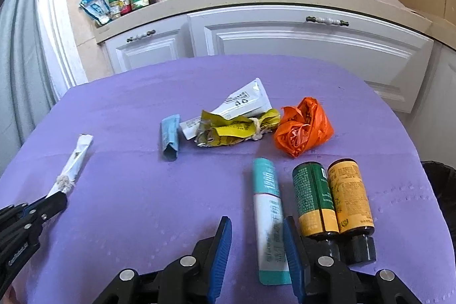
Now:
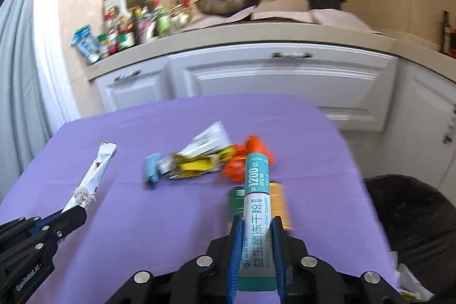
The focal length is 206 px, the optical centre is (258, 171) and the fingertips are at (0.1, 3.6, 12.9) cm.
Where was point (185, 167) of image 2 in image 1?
[217, 133]
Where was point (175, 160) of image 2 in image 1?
[204, 122]
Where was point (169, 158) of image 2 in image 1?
[194, 121]
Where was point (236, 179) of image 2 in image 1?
[288, 150]
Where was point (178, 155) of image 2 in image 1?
[211, 115]
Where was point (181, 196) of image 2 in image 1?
[211, 169]
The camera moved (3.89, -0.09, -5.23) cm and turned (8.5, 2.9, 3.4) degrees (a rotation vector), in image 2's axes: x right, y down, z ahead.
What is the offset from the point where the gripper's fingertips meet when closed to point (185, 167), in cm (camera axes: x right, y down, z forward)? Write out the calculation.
Match in image 1: (217, 133)
Lens distortion: too large to triangulate
Depth ≈ 21.3 cm
Right of the camera ≈ -7.9 cm
Down from the camera ≈ -0.4 cm
From the fingertips = (right, down, depth) - fingertips = (-7.9, -0.4, 21.3) - (0.1, 3.6, 12.9) = (-8.0, -4.0, 8.4) cm
Between the fingers? no
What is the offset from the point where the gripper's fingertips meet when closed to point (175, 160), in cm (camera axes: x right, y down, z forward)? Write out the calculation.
Match in image 1: (204, 122)
Lens distortion: too large to triangulate
Depth ≈ 22.2 cm
Right of the camera ≈ -9.5 cm
Down from the camera ≈ -1.3 cm
From the fingertips = (right, down, depth) - fingertips = (-9.5, -1.3, 22.2) - (0.1, 3.6, 12.9) = (-9.6, -4.9, 9.3) cm
Between the fingers? no
